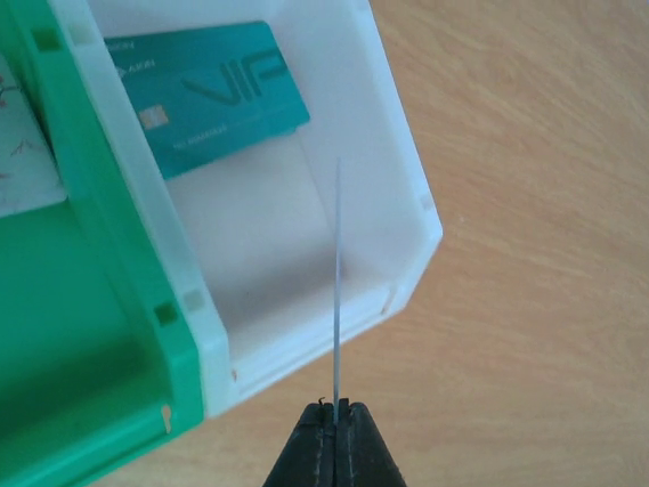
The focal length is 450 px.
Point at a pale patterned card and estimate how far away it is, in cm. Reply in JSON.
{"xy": [15, 179], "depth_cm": 17.2}
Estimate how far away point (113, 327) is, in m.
0.20
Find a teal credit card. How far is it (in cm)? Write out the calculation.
Location: (213, 91)
Edges: (189, 30), (235, 150)
Span in the image = sqrt((235 - 189)^2 + (150 - 30)^2) = 129 px
Real span ≈ 5.9 cm
Depth = focal length * real span / span in the image = 450 * 5.9 / 129 = 20.6 cm
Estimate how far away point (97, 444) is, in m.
0.17
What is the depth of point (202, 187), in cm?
22.8
